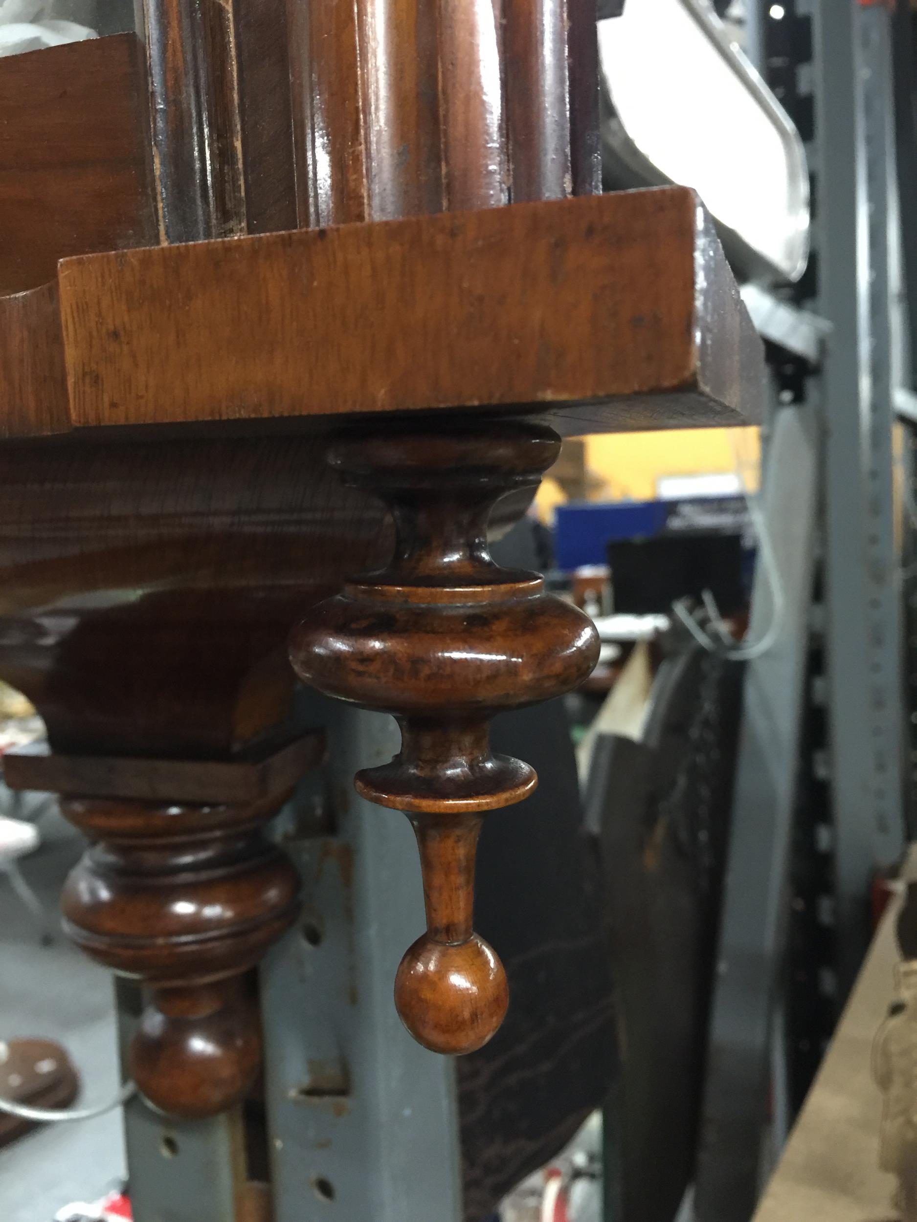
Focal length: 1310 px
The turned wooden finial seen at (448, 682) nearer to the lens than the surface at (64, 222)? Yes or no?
Yes.
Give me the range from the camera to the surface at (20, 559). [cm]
The distance from the camera to the surface at (20, 559) comes out to 25.0 cm.
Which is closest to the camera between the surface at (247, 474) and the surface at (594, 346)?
Weighing the surface at (247, 474) against the surface at (594, 346) for camera distance, the nearer is the surface at (594, 346).
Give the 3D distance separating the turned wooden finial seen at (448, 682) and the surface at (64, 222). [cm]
Straight-line distance, the turned wooden finial seen at (448, 682) to the surface at (64, 222): 10.4 cm.
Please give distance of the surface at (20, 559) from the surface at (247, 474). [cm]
The 3D distance between the surface at (20, 559) and the surface at (247, 474) comes to 5.3 cm.
